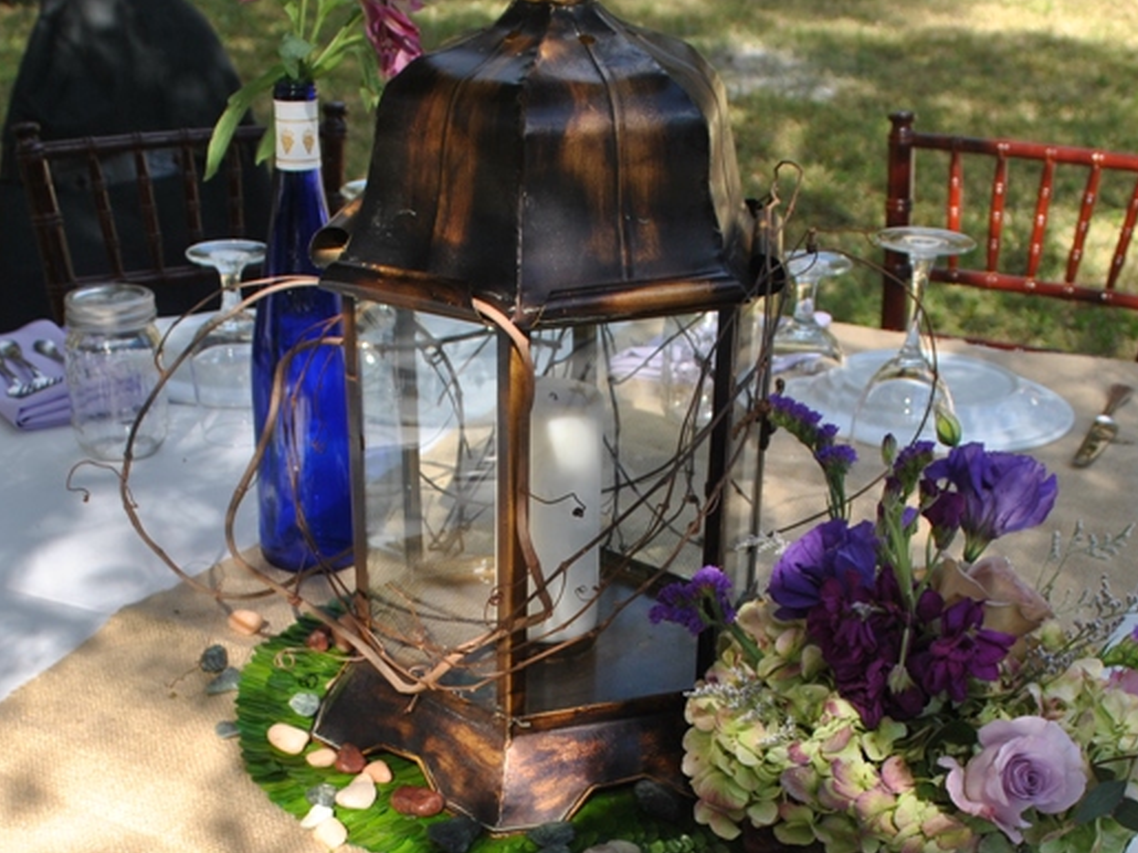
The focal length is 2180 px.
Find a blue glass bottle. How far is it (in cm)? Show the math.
Position in the image: (308, 365)
Edge pixels: (294, 87), (308, 571)
Size in pixels = √((308 − 294)² + (571 − 87)²) = 484 px
Physical size ≈ 27.4 cm
Distance = focal length × physical size ÷ size in pixels = 2180 × 27.4 ÷ 484 = 123.4 cm
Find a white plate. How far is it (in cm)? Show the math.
Position in the image: (968, 387)
Edge pixels: (787, 387), (1077, 414)
Size in pixels = √((1077 − 787)² + (414 − 387)²) = 291 px
Physical size ≈ 19.6 cm
Distance = focal length × physical size ÷ size in pixels = 2180 × 19.6 ÷ 291 = 146.8 cm
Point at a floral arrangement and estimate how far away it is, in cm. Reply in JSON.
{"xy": [942, 694], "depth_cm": 95.6}
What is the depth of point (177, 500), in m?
1.387
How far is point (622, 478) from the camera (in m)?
1.035
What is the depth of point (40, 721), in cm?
115.4
